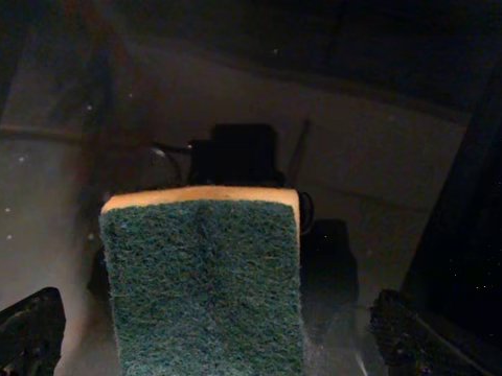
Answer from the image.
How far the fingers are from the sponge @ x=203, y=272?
0.5 inches.

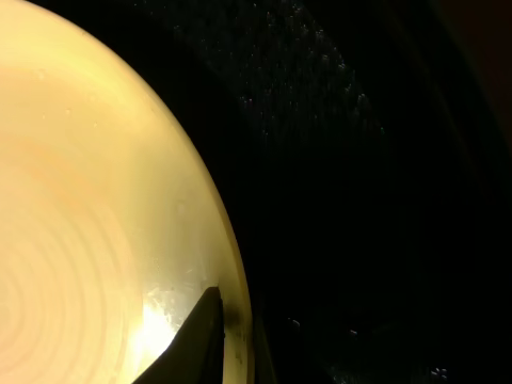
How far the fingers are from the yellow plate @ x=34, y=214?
2.7 inches.

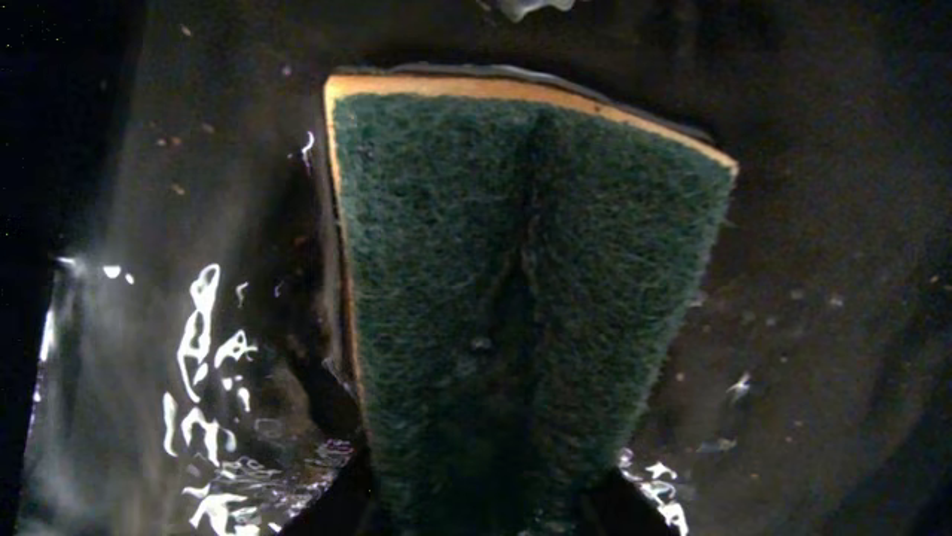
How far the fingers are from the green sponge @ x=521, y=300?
1.5 inches.

